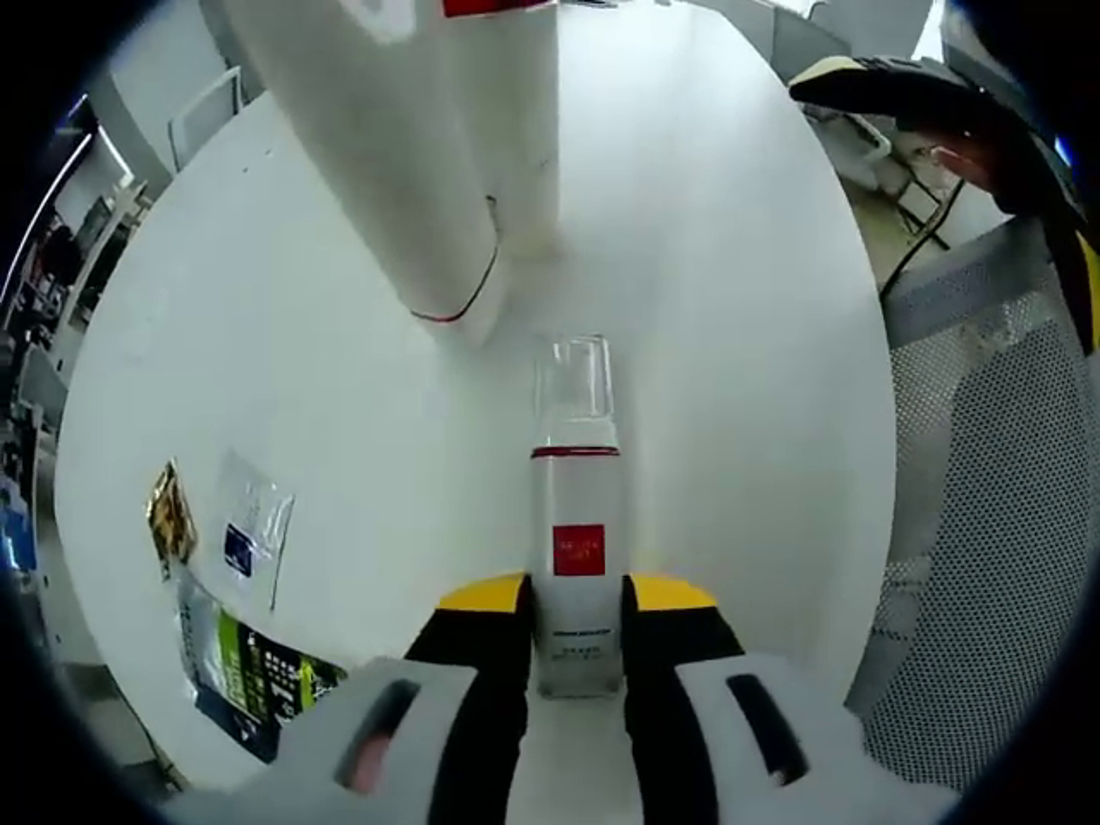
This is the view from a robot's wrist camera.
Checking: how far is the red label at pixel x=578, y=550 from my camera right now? Somewhere near 9.8 cm.
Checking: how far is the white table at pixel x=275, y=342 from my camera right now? Somewhere near 15.5 cm.
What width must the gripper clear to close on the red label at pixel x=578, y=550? 1.4 cm
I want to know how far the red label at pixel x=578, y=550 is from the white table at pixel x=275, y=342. 19.0 cm
